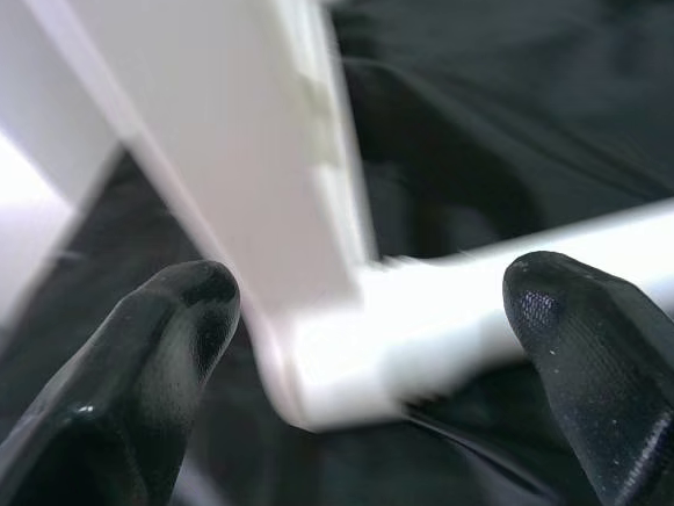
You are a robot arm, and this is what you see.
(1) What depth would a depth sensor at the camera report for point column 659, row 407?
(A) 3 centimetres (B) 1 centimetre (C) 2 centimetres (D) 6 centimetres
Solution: (D)
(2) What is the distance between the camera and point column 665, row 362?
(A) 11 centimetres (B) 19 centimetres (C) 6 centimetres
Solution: (C)
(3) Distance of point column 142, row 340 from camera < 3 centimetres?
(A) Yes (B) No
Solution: (B)
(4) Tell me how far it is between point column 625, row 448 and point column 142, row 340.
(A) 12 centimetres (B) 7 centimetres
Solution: (B)
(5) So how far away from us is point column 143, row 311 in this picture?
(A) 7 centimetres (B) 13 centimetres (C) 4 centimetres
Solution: (A)
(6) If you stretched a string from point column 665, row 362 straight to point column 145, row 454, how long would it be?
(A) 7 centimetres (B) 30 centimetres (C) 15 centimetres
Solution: (A)
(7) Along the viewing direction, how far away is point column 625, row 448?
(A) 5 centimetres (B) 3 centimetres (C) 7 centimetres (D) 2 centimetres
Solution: (C)
